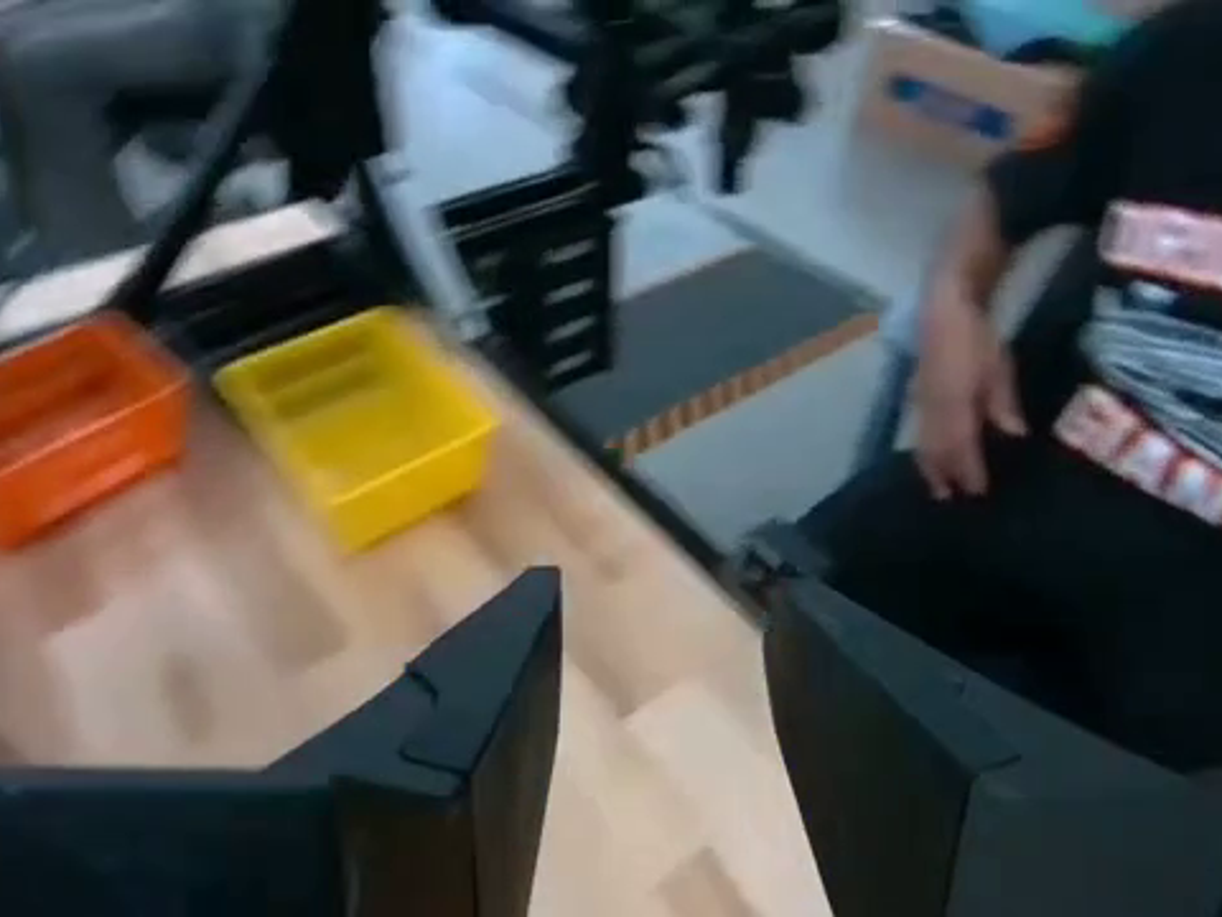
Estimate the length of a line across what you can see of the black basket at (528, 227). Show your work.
Physical span ≈ 20.3 cm
Edges: (514, 185), (585, 376)
Span in pixels = √((585 - 514)² + (376 - 185)²) = 204 px
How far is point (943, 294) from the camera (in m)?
0.792
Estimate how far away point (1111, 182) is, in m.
0.698
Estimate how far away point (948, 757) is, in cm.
6.1
